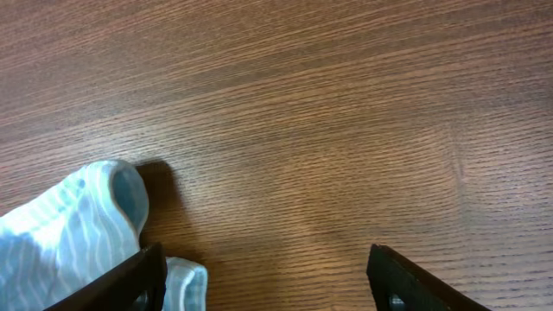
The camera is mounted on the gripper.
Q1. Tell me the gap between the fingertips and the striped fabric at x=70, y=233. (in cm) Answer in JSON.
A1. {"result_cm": 15.8}

